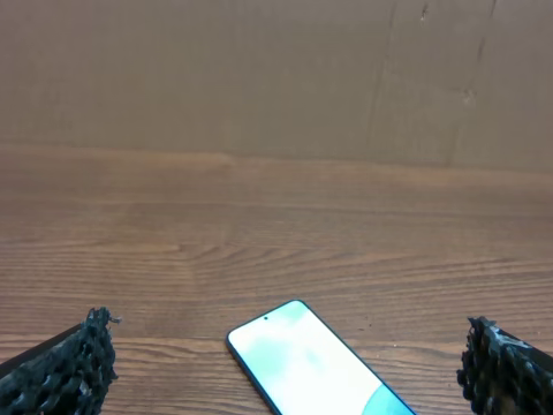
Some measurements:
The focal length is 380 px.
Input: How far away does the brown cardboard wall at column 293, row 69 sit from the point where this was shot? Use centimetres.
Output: 56.1
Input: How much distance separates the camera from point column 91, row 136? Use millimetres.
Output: 615
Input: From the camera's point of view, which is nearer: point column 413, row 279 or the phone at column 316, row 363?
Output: phone at column 316, row 363
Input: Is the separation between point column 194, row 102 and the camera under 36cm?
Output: no
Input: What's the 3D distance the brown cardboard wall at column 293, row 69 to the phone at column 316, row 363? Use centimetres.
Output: 43.1
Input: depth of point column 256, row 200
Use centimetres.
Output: 49.9
